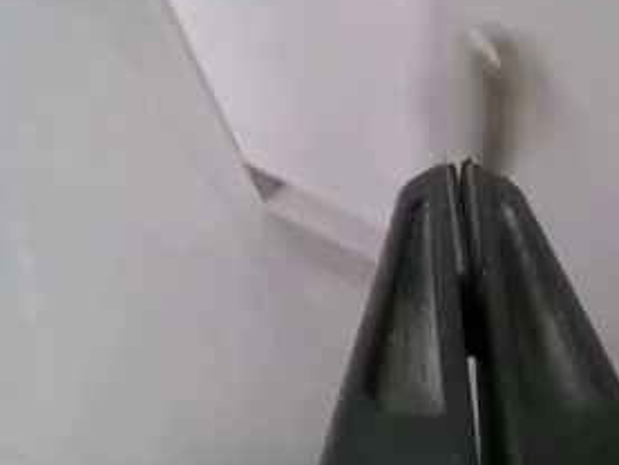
For this image, determine the depth of the spot at x=153, y=336.
A. 74.0 inches
B. 10.2 inches
C. 38.3 inches
D. 19.8 inches
-> C. 38.3 inches
How far back from the lens is the spot at x=63, y=381?
A. 38.4 inches
B. 59.4 inches
-> A. 38.4 inches
Let me know the depth of the spot at x=155, y=39.
A. 20.8 inches
B. 45.2 inches
-> B. 45.2 inches
